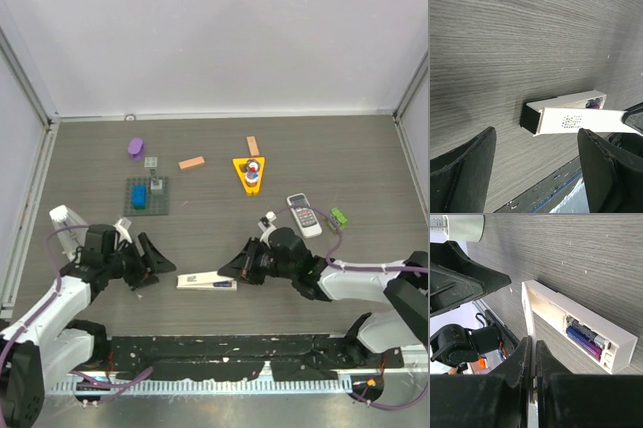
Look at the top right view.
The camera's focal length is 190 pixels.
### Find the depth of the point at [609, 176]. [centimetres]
8.1 cm from the camera.

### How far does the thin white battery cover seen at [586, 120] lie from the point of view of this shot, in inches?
Roughly 8.3 in.

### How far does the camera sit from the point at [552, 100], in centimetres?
It's roughly 21.0 cm from the lens.

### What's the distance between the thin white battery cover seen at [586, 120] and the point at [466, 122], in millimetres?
That's roughly 125 mm.

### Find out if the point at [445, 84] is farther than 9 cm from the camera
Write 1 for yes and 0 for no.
1

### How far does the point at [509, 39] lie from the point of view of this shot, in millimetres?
Somewhere near 150 mm.

